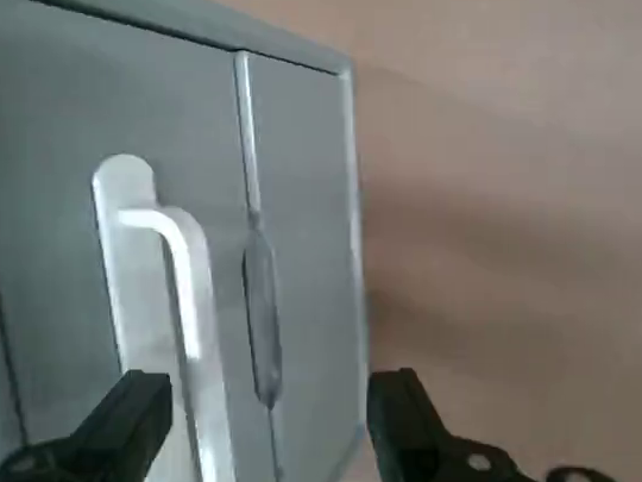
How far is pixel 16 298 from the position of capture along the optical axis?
0.14m

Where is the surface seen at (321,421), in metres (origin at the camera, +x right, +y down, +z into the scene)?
(0.000, 0.138, 0.352)

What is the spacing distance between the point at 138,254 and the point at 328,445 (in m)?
0.26

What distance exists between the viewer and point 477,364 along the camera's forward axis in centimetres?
39.8

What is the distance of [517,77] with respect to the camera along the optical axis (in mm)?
343

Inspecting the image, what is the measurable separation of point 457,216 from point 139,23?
27.8 cm

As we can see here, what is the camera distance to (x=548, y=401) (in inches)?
15.00

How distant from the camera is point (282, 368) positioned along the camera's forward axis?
0.30m

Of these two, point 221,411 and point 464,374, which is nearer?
point 221,411

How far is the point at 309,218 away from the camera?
1.075 ft

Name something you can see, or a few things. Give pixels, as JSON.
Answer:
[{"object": "handle", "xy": [174, 302]}]

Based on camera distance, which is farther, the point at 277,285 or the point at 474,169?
the point at 474,169

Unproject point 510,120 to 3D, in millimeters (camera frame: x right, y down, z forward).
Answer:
(143, -91, 351)

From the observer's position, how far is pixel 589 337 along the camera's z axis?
35.9 centimetres

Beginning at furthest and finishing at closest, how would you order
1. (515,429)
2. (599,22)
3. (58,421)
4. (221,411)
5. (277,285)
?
(515,429) > (599,22) > (277,285) > (221,411) > (58,421)

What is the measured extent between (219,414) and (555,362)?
0.30 metres

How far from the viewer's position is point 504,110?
1.150 feet

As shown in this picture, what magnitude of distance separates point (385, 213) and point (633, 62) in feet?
0.66
